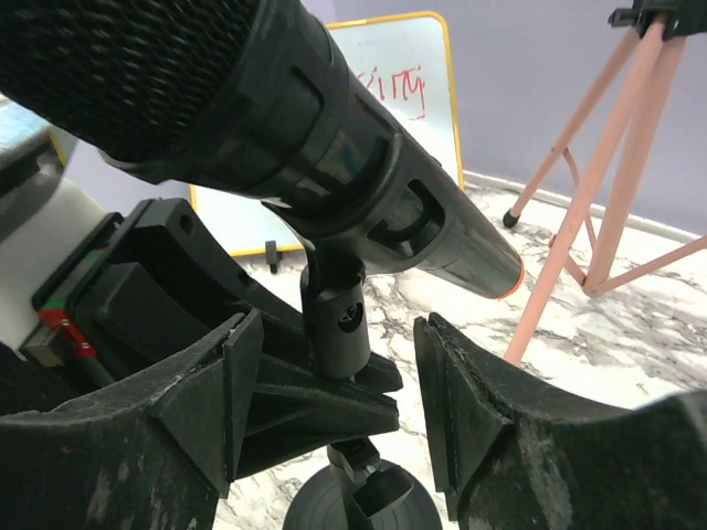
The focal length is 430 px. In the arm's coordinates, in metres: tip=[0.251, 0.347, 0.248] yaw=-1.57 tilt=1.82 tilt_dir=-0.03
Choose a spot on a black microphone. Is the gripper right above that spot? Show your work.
Black microphone: pixel (234, 96)
Spot straight below the gripper: (339, 324)
Offset right in the picture ≈ -0.005 m
Offset up in the picture ≈ -0.035 m (measured parallel to the ground, though from here the point appears above the landing spot)
Picture right, in the arm's axes = (cos(yaw), sin(yaw)) = (cos(-1.57), sin(-1.57)) = (0.001, -1.000)
Picture up, in the arm's axes = (-sin(yaw), cos(yaw)) = (1.000, 0.001)
Move = offset right * picture right + offset up * picture up = -0.005 * (0.001, -1.000) + (-0.035) * (1.000, 0.001) = (-0.035, 0.005) m
Target = tip + move = (0.251, 0.347) + (-0.035, 0.005) = (0.216, 0.352) m
Distance to move = sqrt((-0.035)^2 + 0.005^2) = 0.035 m
Lined up (within 0.02 m)? 0.035 >= 0.02, so no
